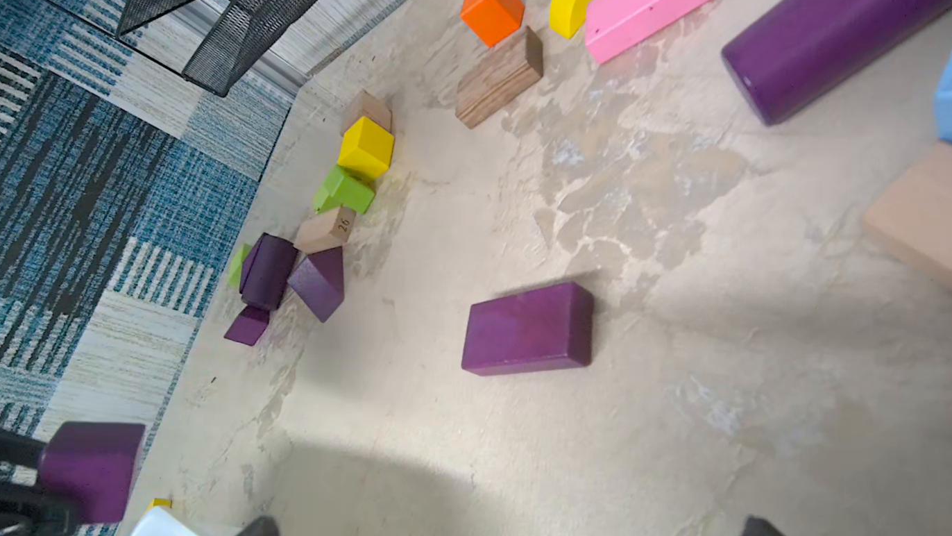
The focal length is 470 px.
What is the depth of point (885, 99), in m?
0.14
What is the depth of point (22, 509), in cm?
17.5
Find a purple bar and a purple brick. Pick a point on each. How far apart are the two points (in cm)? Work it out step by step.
Purple bar: pixel (529, 331), depth ≈ 18.9 cm
Purple brick: pixel (90, 455), depth ≈ 18.8 cm
Offset across the image ≈ 18.3 cm
Depth offset = 18.9 − 18.8 = 0.1 cm
Distance = √(offset across the image² + depth offset²) = √(18.3² + 0.1²) = 18.3 cm
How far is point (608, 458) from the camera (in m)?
0.16
